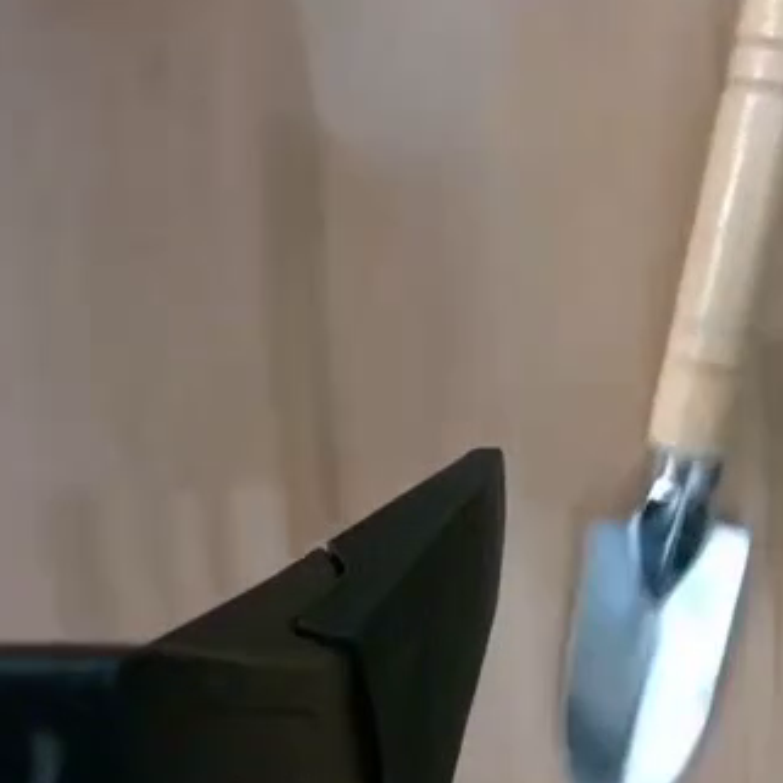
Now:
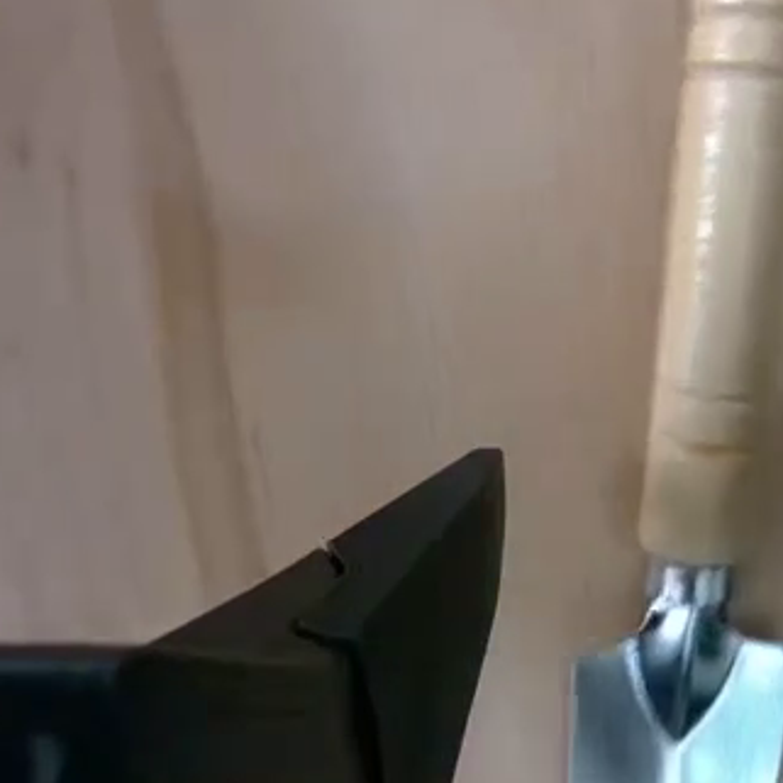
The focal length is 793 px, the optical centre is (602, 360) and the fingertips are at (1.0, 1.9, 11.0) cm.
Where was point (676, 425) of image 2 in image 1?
[688, 355]
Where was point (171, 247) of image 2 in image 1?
[285, 170]
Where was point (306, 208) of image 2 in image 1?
[401, 150]
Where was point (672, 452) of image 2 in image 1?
[681, 376]
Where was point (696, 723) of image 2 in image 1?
[672, 594]
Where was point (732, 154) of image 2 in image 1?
[755, 152]
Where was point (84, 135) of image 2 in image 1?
[216, 66]
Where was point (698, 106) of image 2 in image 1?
[733, 111]
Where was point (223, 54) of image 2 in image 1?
[342, 13]
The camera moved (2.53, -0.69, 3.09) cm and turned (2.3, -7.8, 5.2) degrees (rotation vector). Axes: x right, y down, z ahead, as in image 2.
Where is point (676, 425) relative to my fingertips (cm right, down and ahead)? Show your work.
In image 1: (688, 355)
Lens distortion: small
Corrected for the turn = (688, 355) rotated by (-2.3, 7.8, -5.2) degrees = (800, 374)
Shift in x = 800 - 676 = 124 px
Pixels from centre = 800 - 602 = 198 px
Depth = (focal length * move right - pixels from centre * move ahead) / shift = (793 * 2.53 - 198 * 3.09) / 124 = (2006.29 - 611.82) / 124 = 1394.47 / 124 = 11.2 cm
Right of the camera = (x - centre x) * depth / focal length = (676 - 602) * 11.2 / 793 = 1.0 cm
Down from the camera = (y - centre y) * depth / focal length = (425 - 360) * 11.2 / 793 = 0.9 cm
From the fingertips = (right, down, depth) - fingertips = (1.0, 0.9, 11.2) - (1.0, 1.9, 11.0) = (0.0, -1.0, 0.2) cm
If I closed now, would that point be between the fingertips? maybe
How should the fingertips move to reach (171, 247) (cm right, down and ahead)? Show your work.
In image 1: (285, 170)
Lens distortion: small
Corrected for the turn = (285, 170) rotated by (-2.3, 7.8, -5.2) degrees = (393, 234)
Shift in x = 393 - 171 = 222 px
Pixels from centre = 393 - 602 = -209 px
Depth = (focal length * move right - pixels from centre * move ahead) / shift = (793 * 2.53 - (-209) * 3.09) / 222 = (2006.29 - (-645.81)) / 222 = 2652.1 / 222 = 11.9 cm
Right of the camera = (x - centre x) * depth / focal length = (171 - 602) * 11.9 / 793 = -6.5 cm
Down from the camera = (y - centre y) * depth / focal length = (247 - 360) * 11.9 / 793 = -1.7 cm
From the fingertips = (right, down, depth) - fingertips = (-6.5, -1.7, 11.9) - (1.0, 1.9, 11.0) = (-7.5, -3.6, 0.9) cm
If I closed now, would that point be between the fingertips? no
